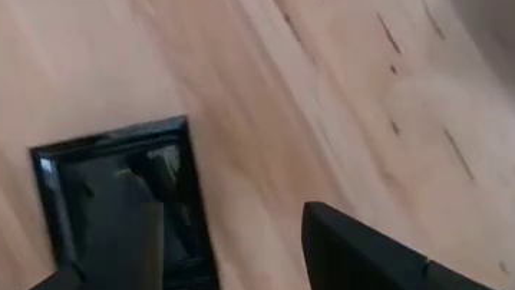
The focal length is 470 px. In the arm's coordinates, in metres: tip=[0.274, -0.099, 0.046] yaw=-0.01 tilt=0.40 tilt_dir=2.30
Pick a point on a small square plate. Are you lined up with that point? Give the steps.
Small square plate: pixel (82, 167)
Where the gripper would land: (271, 182)
Offset right in the image ≈ -0.073 m
Offset up in the image ≈ 0.003 m
Image right, in the arm's axes = (cos(yaw), sin(yaw)) = (cos(-0.01), sin(-0.01)) = (1.000, -0.010)
Image up, in the arm's axes = (-sin(yaw), cos(yaw)) = (0.010, 1.000)
Move = offset right * image right + offset up * image up = -0.073 * (1.000, -0.010) + 0.003 * (0.010, 1.000) = (-0.073, 0.004) m
Goal = tip + move = (0.274, -0.099) + (-0.073, 0.004) = (0.201, -0.095) m
Length of the move = sqrt((-0.073)^2 + 0.004^2) = 0.073 m
Lined up (within 0.02 m)? 0.073 >= 0.02, so no
